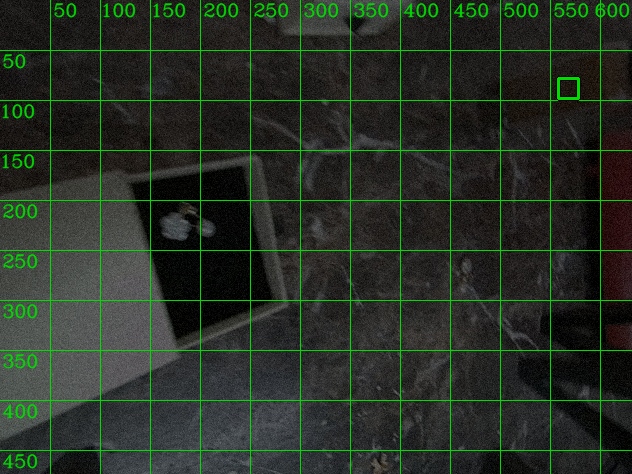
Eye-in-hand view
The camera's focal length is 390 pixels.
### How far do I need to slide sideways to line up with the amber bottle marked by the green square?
8.8 inches right

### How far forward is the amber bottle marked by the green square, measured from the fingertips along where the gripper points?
10.5 inches

